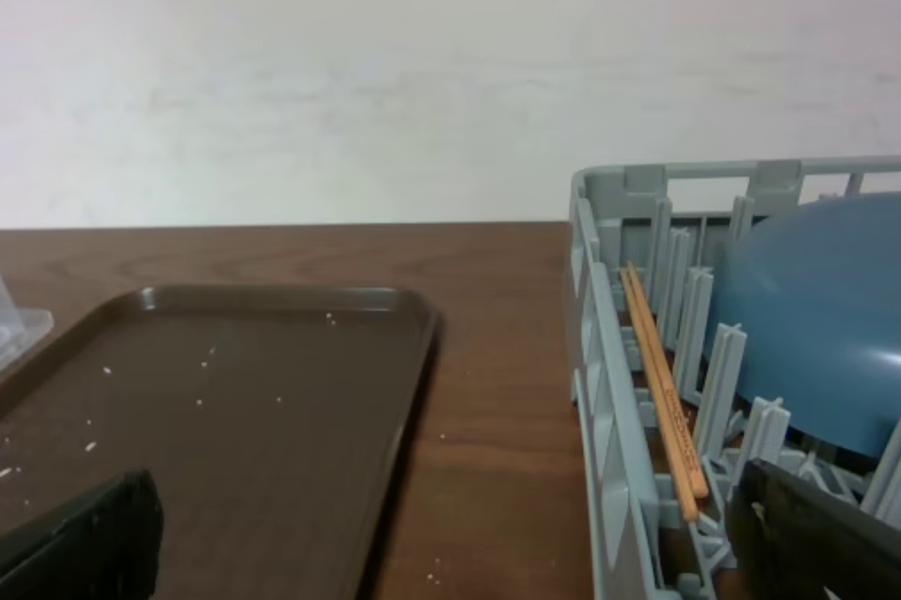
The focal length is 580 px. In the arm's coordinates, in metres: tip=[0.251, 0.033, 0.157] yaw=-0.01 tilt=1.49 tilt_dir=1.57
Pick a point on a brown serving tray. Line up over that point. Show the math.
Brown serving tray: pixel (236, 388)
Spot straight below the gripper: below the image
Error right in the image ≈ -0.157 m
Error up in the image ≈ 0.256 m
Image right, in the arm's axes = (cos(yaw), sin(yaw)) = (cos(-0.01), sin(-0.01)) = (1.000, -0.010)
Image up, in the arm's axes = (-sin(yaw), cos(yaw)) = (0.010, 1.000)
Move = error right × image right + error up × image up = -0.157 × (1.000, -0.010) + 0.256 × (0.010, 1.000) = (-0.154, 0.258) m
Target = tip + move = (0.251, 0.033) + (-0.154, 0.258) = (0.097, 0.291) m
Length of the move = √((-0.154)² + 0.258²) = 0.300 m
Lined up before the move (within 0.02 m)? 0.300 ≥ 0.02, so no
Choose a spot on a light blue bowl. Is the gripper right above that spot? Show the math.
Light blue bowl: pixel (862, 281)
Spot straight below the gripper: below the image
Error right in the image ≈ 0.197 m
Error up in the image ≈ 0.180 m
Image right, in the arm's axes = (cos(yaw), sin(yaw)) = (cos(-0.01), sin(-0.01)) = (1.000, -0.010)
Image up, in the arm's axes = (-sin(yaw), cos(yaw)) = (0.010, 1.000)
Move = error right × image right + error up × image up = 0.197 × (1.000, -0.010) + 0.180 × (0.010, 1.000) = (0.199, 0.178) m
Target = tip + move = (0.251, 0.033) + (0.199, 0.178) = (0.450, 0.211) m
Length of the move = √(0.199² + 0.178²) = 0.267 m
Lined up (within 0.02 m)? 0.267 ≥ 0.02, so no
